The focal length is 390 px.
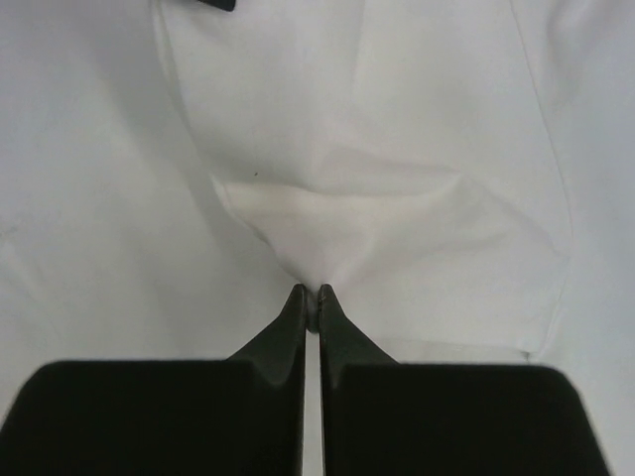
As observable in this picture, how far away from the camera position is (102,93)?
0.185 m

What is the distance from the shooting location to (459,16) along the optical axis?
0.190 meters

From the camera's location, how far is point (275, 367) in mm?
73

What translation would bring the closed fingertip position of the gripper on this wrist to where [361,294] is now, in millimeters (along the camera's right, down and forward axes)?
(24, 7, 49)

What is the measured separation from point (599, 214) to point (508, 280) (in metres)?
0.061

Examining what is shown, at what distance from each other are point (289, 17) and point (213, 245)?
0.381 ft

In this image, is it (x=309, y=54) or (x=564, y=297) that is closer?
(x=309, y=54)

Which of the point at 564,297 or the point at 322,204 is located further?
the point at 564,297

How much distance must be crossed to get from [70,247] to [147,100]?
82 millimetres

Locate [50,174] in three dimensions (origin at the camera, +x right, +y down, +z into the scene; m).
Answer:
(-0.130, -0.033, 0.188)

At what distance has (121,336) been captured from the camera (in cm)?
20.0

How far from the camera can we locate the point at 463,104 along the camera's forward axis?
0.196 metres

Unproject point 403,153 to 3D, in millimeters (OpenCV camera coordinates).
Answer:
(43, -45, 197)

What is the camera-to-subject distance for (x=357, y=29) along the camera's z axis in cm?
18.8

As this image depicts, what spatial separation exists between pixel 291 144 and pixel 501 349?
0.514 feet

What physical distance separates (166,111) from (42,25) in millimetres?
67

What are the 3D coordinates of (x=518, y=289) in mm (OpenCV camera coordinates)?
(108, 25, 209)

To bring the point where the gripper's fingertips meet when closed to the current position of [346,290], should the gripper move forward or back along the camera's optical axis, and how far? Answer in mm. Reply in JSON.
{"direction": "forward", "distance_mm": 46}

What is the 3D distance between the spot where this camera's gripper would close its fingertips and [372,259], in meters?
0.053

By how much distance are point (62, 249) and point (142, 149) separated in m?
0.065

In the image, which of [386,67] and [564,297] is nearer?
[386,67]

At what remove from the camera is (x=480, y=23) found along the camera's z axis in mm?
191

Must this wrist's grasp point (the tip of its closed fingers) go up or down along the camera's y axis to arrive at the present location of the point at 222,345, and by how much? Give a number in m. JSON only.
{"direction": "down", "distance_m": 0.035}

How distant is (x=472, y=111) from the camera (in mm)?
196

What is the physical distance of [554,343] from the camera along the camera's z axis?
21.5 cm
